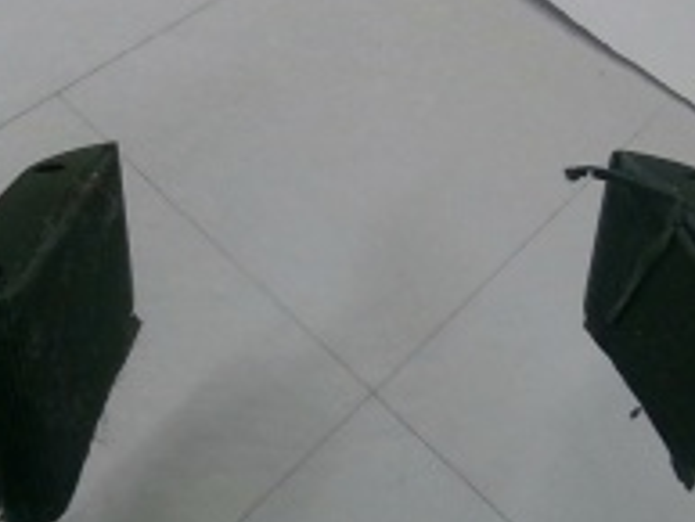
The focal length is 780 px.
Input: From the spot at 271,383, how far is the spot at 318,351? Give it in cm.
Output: Straight line: 1.0 cm.
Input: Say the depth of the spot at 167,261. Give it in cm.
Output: 14.3 cm or so.
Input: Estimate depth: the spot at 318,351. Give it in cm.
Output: Its depth is about 13.8 cm.
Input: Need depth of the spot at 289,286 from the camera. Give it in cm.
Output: 14.4 cm or so.
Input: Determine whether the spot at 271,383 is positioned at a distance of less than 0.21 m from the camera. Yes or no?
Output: yes
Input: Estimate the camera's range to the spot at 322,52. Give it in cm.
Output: Depth: 17.7 cm.
